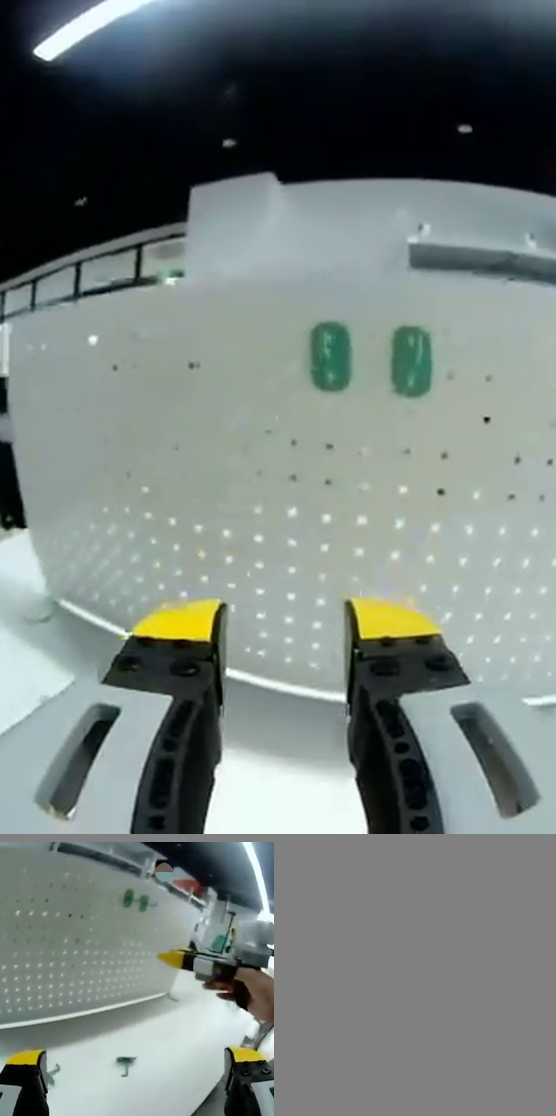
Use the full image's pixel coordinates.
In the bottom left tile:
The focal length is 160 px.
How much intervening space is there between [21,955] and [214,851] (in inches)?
146.34

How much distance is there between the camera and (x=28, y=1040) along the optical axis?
28.0 cm

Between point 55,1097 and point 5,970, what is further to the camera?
point 5,970

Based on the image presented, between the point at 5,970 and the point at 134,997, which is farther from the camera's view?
the point at 134,997

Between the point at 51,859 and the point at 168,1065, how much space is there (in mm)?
486

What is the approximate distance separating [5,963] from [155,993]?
51.4cm

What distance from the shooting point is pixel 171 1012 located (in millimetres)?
566

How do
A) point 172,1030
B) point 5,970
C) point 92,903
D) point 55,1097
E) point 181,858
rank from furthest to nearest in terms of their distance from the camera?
1. point 181,858
2. point 172,1030
3. point 92,903
4. point 5,970
5. point 55,1097

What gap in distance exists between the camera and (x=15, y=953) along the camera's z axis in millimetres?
239

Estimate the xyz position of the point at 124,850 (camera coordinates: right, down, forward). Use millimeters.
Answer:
(-212, -2419, 2373)

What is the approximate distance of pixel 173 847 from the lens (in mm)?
2564

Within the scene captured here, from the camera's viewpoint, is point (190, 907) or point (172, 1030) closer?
point (172, 1030)

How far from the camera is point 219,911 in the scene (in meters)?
4.13

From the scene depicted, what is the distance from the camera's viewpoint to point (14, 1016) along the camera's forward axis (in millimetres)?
286

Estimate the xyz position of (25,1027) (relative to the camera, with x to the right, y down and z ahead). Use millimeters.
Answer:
(-262, 116, 311)

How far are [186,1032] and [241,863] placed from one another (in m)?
3.80

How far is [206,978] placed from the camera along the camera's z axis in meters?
0.25

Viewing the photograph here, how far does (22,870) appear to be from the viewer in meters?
0.17

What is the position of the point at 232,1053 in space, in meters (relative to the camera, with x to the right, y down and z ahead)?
(0.063, 0.049, 0.087)

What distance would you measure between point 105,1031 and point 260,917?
5.36 m

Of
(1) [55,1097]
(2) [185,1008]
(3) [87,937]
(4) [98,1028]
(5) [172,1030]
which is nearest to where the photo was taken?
(1) [55,1097]

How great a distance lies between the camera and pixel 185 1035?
46.3cm

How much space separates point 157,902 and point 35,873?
314mm
